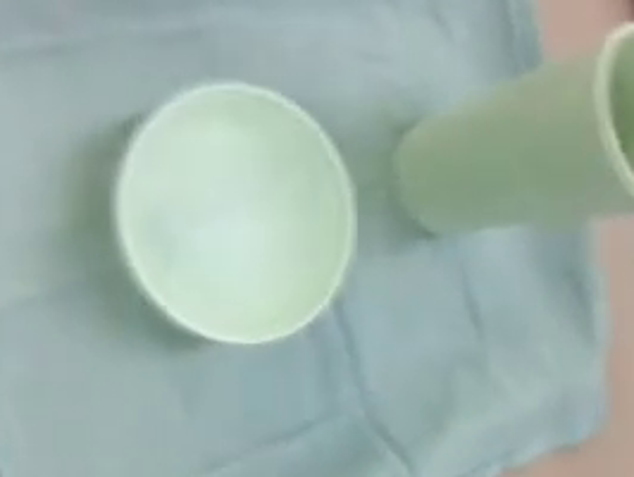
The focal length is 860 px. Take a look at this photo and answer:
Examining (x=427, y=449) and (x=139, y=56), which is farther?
(x=427, y=449)

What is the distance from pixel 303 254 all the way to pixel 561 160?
0.411 ft

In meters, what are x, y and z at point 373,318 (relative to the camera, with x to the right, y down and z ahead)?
(0.030, 0.043, 0.471)

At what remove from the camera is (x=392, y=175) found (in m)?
0.489

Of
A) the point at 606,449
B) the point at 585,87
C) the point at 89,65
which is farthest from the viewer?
the point at 606,449

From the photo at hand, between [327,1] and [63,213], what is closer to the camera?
[63,213]

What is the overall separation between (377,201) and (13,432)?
0.233 metres

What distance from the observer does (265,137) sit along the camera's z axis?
1.362 ft

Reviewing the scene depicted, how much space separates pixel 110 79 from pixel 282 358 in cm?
16.2

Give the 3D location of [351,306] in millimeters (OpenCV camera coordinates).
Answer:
(18, 36, 464)

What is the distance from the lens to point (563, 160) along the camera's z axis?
0.372 m

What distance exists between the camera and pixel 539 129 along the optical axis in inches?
14.99

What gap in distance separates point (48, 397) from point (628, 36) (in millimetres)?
314

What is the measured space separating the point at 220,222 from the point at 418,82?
0.163 m

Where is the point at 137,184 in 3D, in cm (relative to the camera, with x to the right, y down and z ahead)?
(-8.3, -2.6, 39.5)

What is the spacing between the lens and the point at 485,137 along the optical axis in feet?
1.366

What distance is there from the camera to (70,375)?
0.377 m

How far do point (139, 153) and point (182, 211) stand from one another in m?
0.037

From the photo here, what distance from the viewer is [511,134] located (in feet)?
1.310

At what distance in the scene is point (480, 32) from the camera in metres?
0.537

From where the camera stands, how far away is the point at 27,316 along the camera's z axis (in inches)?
14.55

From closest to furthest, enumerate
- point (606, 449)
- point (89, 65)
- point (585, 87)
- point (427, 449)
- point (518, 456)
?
point (585, 87)
point (89, 65)
point (427, 449)
point (518, 456)
point (606, 449)
